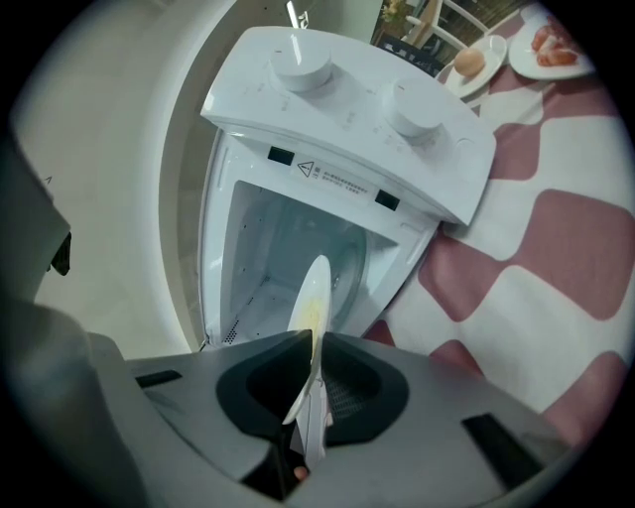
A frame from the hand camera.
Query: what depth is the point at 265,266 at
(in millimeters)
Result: 410 millimeters
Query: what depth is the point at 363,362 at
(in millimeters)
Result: 61 millimeters
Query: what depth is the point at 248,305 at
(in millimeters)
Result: 336 millimeters
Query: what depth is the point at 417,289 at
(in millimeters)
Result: 151 millimeters
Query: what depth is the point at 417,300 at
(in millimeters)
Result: 145 millimeters
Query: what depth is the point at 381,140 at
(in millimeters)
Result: 72 millimeters
